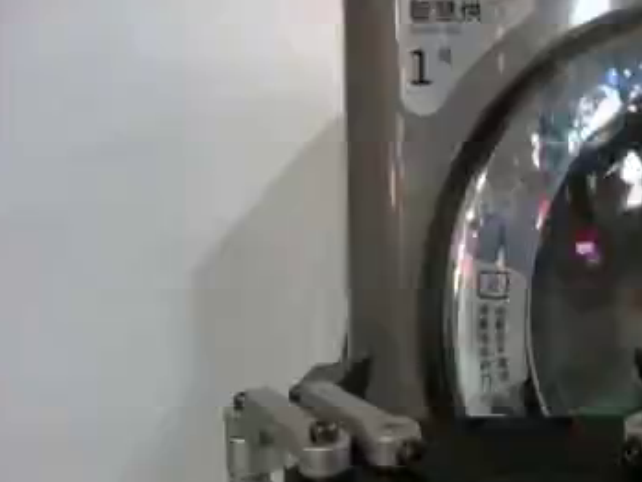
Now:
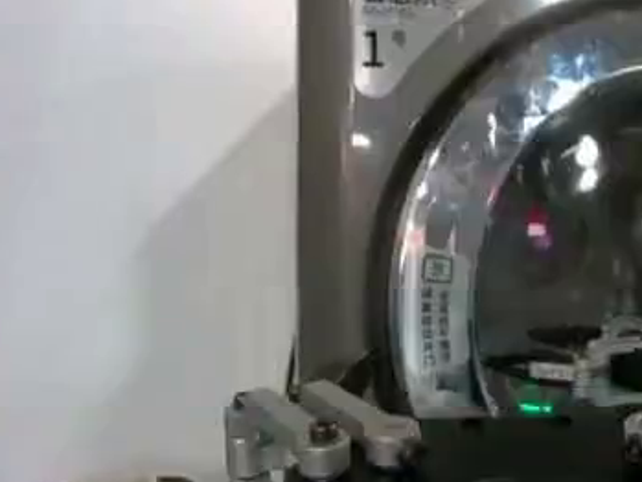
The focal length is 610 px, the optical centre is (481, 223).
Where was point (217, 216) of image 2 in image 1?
[265, 246]
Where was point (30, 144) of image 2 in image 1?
[89, 181]
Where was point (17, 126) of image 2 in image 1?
[77, 164]
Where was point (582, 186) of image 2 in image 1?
[630, 202]
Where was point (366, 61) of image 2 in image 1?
[414, 80]
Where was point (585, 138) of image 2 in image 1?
[631, 153]
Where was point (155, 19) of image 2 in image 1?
[204, 58]
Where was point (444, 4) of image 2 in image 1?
[488, 21]
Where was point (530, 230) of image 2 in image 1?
[580, 249]
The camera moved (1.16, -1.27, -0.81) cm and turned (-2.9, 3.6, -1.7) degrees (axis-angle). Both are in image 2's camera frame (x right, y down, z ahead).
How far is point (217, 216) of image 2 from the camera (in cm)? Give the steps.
Same point in image 1: (265, 246)
Lens distortion: small
Corrected for the turn = (265, 246) rotated by (2.9, -3.6, 1.7) degrees = (221, 208)
Parallax in y = 208 - 216 = -8 px, too small to triangulate
Depth ~ 112.2 cm
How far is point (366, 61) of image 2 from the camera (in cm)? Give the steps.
Same point in image 1: (414, 80)
Lens distortion: small
Corrected for the turn = (414, 80) rotated by (2.9, -3.6, 1.7) degrees = (379, 43)
Parallax in y = 43 - 61 = -18 px
Pixels from centre = 43 - 223 = -180 px
Depth = (focal length * move down - pixels from centre * move ahead) / parallax = (610 * (-1.27) - (-180) * (-0.81)) / (-18) = (-774.7 - 145.8) / (-18) = -920.5 / (-18) = 51.1 cm
